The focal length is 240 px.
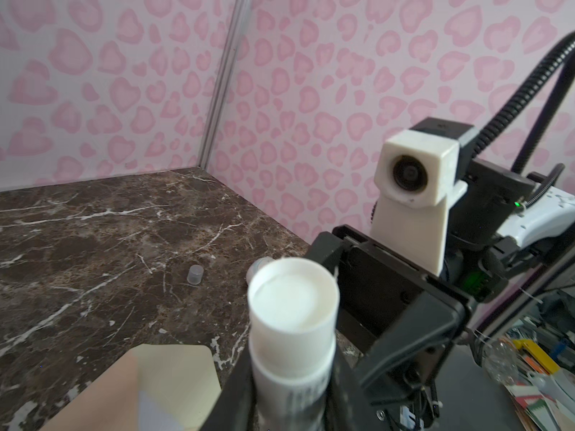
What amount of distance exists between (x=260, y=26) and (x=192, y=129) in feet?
1.191

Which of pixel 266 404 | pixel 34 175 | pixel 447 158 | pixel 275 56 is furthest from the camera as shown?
pixel 275 56

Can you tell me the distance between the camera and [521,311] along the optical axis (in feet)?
1.952

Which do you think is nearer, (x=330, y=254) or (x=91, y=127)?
(x=330, y=254)

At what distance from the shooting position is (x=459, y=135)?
118mm

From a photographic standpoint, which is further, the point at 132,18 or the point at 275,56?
the point at 275,56

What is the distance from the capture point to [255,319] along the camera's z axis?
0.202 ft

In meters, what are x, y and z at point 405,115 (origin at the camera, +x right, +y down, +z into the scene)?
(0.313, -0.248, 0.635)

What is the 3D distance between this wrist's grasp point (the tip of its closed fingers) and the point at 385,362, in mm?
48

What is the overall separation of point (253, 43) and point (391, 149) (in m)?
0.796

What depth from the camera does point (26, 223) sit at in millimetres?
418

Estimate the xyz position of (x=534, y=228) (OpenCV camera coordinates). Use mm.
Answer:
(289, 14, 278)

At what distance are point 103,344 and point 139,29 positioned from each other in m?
0.601

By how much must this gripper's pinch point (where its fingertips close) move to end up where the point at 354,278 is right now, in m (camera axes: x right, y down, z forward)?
(0.048, -0.008, 0.081)

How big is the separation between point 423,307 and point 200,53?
0.820 m

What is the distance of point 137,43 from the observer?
1.824 feet

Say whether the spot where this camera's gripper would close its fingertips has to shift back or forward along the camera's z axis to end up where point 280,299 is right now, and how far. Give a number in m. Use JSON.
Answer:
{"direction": "back", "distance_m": 0.030}

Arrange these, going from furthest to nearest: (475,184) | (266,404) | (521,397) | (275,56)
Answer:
(275,56), (521,397), (475,184), (266,404)

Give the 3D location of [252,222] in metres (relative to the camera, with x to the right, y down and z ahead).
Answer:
(-0.105, 0.019, 0.724)

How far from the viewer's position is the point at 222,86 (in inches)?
31.58

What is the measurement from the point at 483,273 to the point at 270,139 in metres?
0.692

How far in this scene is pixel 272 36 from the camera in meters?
0.723

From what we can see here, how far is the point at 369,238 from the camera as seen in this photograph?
18.4 cm

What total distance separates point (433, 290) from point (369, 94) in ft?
2.109

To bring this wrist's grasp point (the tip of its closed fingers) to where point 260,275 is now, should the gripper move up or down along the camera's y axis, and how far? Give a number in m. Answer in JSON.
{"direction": "up", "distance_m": 0.035}

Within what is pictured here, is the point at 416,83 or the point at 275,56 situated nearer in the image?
the point at 416,83

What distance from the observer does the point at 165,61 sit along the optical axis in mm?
629
